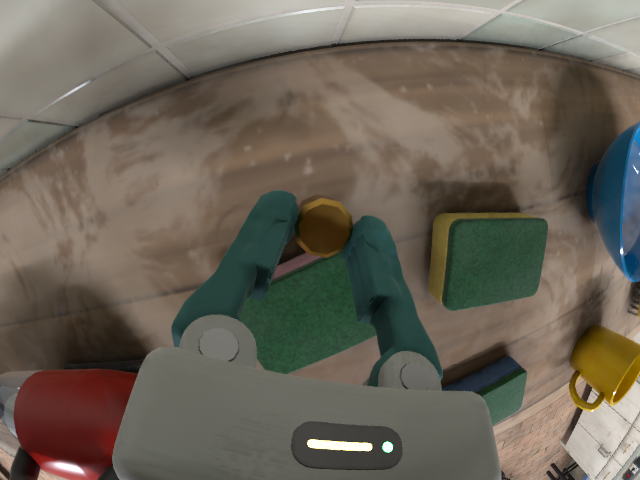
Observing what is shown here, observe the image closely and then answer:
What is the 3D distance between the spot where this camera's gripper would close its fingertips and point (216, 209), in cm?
9.7

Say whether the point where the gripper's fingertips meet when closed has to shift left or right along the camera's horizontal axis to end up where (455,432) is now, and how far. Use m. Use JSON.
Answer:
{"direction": "right", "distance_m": 0.025}

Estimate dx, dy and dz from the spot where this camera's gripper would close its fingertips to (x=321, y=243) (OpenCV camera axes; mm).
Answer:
(0, 7, -8)

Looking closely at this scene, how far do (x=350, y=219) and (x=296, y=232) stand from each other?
0.070 ft

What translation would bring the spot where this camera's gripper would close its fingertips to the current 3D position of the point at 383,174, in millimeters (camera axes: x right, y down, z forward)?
(42, -39, 72)

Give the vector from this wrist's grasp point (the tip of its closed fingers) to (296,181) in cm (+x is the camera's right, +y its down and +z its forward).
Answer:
(-1.6, -3.2, 6.7)

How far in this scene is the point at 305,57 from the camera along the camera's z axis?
0.562ft

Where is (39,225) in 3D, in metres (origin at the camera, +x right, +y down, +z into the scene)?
(-0.238, -0.012, 0.173)

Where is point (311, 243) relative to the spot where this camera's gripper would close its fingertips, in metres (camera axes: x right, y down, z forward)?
(-0.004, 0.007, -0.008)

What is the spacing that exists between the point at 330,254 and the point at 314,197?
2.4 cm

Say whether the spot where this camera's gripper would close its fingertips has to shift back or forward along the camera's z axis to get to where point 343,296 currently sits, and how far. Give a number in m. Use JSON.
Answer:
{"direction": "forward", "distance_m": 0.054}

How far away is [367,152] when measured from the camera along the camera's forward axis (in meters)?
0.191

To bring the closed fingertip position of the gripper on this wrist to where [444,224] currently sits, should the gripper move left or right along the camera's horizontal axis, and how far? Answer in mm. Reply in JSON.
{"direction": "right", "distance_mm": 83}

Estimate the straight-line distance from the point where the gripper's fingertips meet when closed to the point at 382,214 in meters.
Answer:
0.090

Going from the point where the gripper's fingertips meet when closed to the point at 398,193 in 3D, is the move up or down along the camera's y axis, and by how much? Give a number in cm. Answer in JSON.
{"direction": "up", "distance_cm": 2.6}

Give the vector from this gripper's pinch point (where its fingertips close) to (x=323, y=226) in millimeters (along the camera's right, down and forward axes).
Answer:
(1, 0, -10)

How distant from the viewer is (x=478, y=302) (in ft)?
0.626

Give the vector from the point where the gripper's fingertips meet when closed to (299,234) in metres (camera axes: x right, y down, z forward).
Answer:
(-0.009, 0.004, -0.009)

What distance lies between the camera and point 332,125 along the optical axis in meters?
0.184

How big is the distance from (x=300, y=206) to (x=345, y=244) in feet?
0.079
